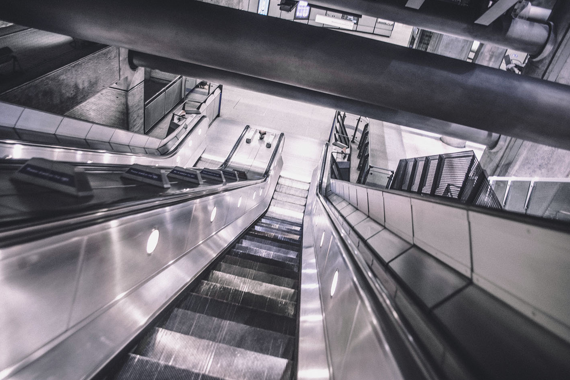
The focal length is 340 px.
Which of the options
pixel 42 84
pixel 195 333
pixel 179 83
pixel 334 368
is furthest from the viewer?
pixel 179 83

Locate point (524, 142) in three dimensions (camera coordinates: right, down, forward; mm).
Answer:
(6823, -1367, 9526)

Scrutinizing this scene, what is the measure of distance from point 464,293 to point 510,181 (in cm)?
652

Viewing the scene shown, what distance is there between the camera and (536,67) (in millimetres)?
8718

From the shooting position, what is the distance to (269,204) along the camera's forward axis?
10.5 m

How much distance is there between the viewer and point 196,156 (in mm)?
12535

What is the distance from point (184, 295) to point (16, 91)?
6.03 meters

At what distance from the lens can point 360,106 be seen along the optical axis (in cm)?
987

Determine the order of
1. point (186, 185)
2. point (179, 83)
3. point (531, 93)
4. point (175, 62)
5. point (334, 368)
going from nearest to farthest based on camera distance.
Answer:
point (334, 368), point (186, 185), point (531, 93), point (175, 62), point (179, 83)

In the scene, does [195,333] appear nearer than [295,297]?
Yes

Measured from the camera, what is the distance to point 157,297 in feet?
9.92

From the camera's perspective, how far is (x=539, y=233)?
1499mm

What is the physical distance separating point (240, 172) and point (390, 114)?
4.65m

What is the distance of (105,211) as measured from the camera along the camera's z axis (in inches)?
84.9

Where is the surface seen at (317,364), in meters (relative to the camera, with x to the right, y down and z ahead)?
(0.23, 1.19, 2.32)

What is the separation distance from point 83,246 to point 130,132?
7664 millimetres

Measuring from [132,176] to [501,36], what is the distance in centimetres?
679

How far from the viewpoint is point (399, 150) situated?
16.3 metres

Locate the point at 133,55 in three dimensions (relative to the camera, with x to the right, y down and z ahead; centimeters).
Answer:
(-447, -397, 999)

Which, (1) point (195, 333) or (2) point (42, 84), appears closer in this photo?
(1) point (195, 333)

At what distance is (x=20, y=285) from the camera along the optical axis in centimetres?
162

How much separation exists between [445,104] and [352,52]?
72.6 inches

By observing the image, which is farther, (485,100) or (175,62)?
(175,62)
